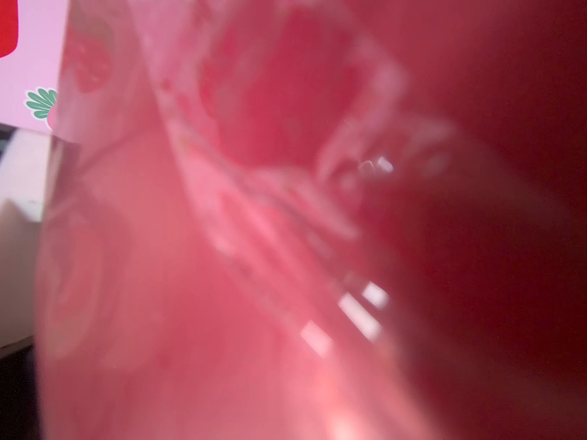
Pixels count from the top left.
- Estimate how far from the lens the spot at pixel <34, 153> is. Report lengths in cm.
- 8.1 cm.
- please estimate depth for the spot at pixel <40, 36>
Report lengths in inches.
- 17.0 in.
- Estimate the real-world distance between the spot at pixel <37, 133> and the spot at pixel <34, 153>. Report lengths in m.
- 0.007 m.
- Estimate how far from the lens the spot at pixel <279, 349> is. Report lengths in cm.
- 6.0 cm.
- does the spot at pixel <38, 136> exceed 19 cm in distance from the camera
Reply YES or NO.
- NO.
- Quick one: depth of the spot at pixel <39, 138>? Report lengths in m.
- 0.081 m.
